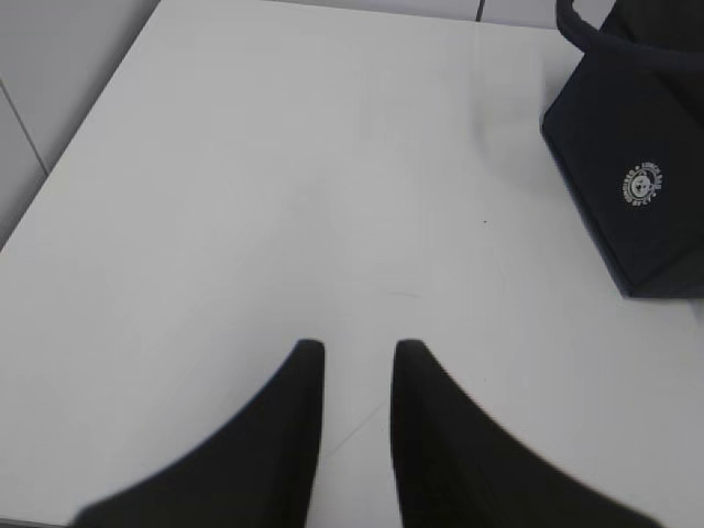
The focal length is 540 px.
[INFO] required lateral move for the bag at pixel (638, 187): Right
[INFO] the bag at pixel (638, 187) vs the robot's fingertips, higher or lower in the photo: Higher
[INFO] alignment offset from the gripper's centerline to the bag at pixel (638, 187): 0.211 m right, 0.033 m down
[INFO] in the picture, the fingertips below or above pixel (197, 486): Above
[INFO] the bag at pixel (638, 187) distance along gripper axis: 0.299 m
